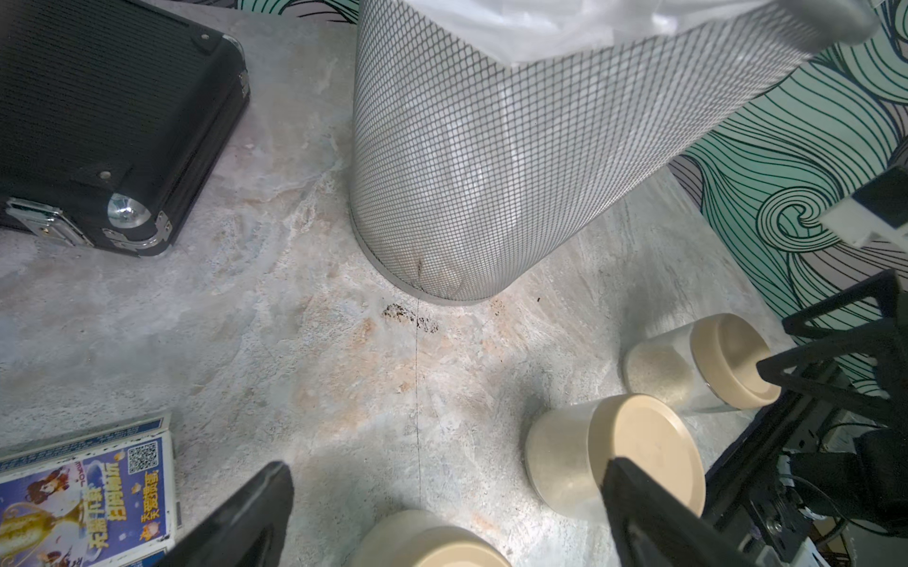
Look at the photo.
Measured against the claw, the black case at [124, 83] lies left.
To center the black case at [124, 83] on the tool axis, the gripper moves 24.6 cm to the left and 11.0 cm up.
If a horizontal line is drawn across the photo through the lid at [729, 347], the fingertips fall below it.
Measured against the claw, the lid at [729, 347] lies right.
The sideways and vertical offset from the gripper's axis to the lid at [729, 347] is 26.5 cm to the right and 9.2 cm down.
